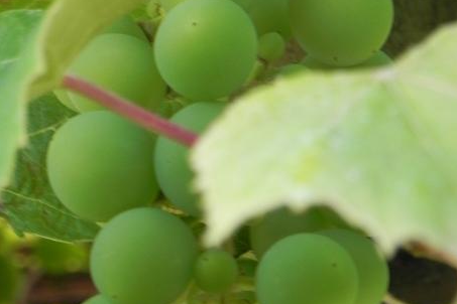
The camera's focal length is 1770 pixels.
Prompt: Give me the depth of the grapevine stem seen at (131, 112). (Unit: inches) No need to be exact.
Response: 9 in

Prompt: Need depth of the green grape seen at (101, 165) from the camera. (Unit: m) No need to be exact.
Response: 0.23 m

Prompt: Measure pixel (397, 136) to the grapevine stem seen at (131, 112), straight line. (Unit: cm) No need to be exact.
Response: 5 cm

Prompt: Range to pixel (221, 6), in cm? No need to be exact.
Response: 23 cm

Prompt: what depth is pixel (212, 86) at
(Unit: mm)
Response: 231 mm

